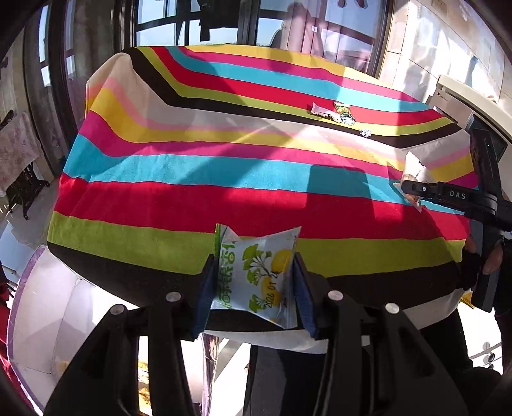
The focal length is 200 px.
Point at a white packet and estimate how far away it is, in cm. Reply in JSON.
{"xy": [255, 282], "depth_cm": 9.8}
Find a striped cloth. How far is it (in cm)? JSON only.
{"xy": [191, 139], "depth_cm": 30.7}
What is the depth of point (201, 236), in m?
0.181
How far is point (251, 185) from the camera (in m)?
0.237
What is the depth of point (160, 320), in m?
0.061
